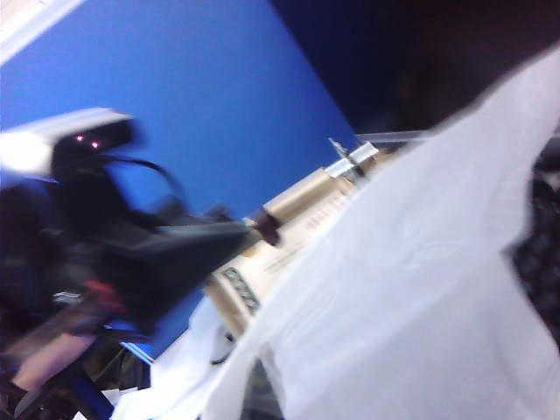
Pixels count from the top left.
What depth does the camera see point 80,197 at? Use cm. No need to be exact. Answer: I'd estimate 23 centimetres.
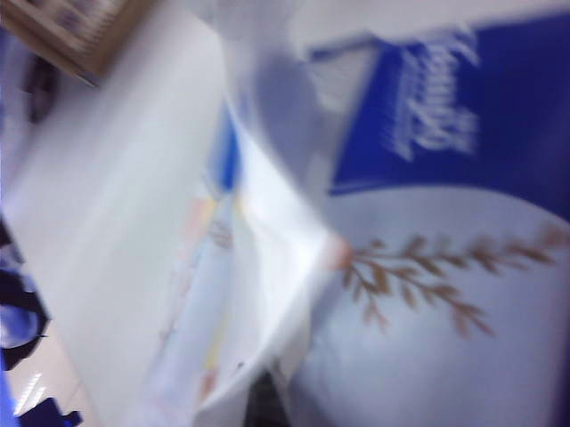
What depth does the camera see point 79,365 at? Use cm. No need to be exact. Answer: I'd estimate 25 centimetres.
